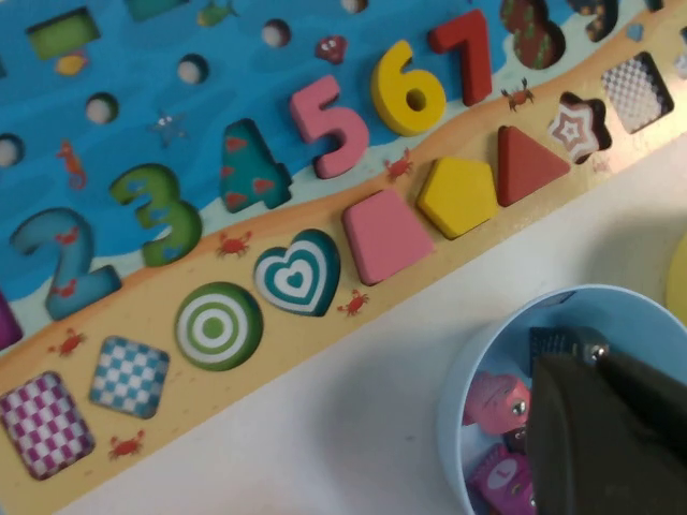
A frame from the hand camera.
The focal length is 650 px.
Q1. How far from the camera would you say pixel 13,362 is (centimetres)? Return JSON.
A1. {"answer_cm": 23.8}

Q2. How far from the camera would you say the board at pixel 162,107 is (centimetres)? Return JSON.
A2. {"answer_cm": 26.1}

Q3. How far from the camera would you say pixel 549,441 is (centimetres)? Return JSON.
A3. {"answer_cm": 10.3}

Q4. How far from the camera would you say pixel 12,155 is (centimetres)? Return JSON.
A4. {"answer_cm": 24.6}

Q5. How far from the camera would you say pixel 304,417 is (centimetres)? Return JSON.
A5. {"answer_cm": 26.6}

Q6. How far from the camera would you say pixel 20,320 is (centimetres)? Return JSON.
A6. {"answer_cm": 24.0}

